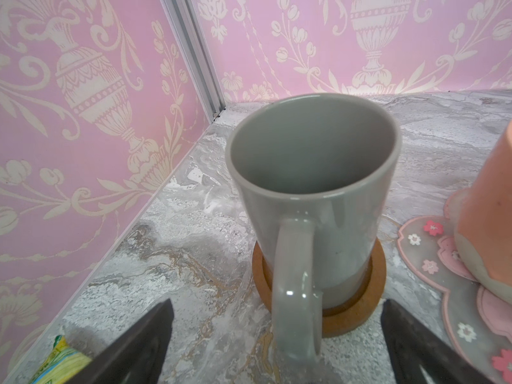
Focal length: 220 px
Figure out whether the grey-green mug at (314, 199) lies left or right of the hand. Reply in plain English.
In this image, the grey-green mug at (314, 199) sits on the gripper's right.
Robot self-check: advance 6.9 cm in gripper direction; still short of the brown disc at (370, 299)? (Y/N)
N
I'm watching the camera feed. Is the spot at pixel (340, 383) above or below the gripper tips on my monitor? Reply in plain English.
In the photo, the spot at pixel (340, 383) is below the gripper tips.
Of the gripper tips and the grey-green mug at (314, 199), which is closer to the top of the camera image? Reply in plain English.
The grey-green mug at (314, 199) is closer to the top edge than the gripper tips.
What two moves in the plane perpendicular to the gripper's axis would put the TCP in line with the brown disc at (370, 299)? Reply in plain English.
To line the gripper up with the brown disc at (370, 299) in its own frame, it should move 6.6 cm right and 4.6 cm down.
